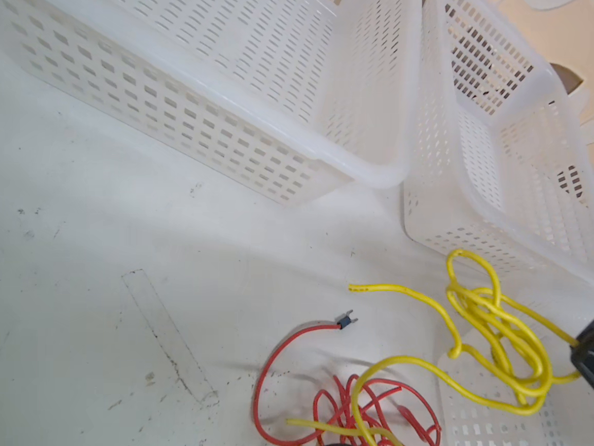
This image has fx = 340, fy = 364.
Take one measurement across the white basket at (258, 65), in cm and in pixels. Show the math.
True size ≈ 23.2 cm
Opposite edges: (54, 85), (414, 85)
Size in the image = 414 - 54 = 360 px
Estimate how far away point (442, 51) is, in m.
0.309
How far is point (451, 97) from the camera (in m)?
0.286
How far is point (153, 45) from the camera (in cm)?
14.5
